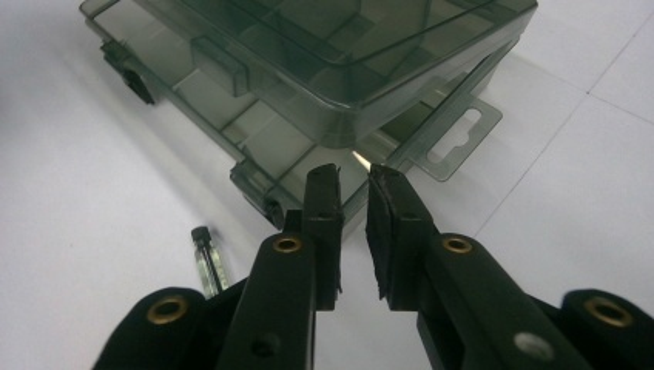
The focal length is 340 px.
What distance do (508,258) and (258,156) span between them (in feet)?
0.419

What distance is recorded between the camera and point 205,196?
173 millimetres

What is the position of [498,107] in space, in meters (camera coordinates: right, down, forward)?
(0.092, -0.041, 0.177)

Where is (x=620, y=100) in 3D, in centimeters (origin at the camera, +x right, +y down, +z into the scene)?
(15.1, -4.3, 17.1)

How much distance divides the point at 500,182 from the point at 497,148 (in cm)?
1.9

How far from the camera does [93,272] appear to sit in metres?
0.161

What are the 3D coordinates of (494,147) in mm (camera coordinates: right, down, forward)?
(84, -19, 168)

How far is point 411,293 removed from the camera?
0.254 feet

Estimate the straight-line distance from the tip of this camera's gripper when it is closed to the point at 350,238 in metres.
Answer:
0.047

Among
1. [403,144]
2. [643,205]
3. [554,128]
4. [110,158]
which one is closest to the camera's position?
[403,144]

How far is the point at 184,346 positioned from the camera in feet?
0.167

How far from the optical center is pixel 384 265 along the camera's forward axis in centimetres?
8.0

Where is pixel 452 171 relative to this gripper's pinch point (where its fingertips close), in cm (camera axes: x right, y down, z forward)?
(3.9, -1.1, 1.5)

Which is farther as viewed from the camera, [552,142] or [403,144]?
[552,142]

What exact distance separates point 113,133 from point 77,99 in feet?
0.141

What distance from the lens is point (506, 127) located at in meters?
0.172

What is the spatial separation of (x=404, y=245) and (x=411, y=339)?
8.0 cm

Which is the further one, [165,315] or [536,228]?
[536,228]

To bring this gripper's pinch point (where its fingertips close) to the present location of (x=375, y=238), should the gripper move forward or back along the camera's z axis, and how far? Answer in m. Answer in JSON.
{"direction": "back", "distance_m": 0.024}

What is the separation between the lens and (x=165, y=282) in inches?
6.12

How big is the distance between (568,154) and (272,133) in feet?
0.489

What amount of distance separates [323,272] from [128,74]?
16.8 cm

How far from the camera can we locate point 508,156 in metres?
0.165

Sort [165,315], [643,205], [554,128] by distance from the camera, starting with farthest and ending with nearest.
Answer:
[554,128]
[643,205]
[165,315]

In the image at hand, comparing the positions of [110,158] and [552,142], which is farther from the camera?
[110,158]

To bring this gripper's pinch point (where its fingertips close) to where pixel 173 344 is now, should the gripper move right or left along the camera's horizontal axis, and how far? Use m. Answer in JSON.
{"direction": "left", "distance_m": 0.032}

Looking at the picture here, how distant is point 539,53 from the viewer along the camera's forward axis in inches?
7.47
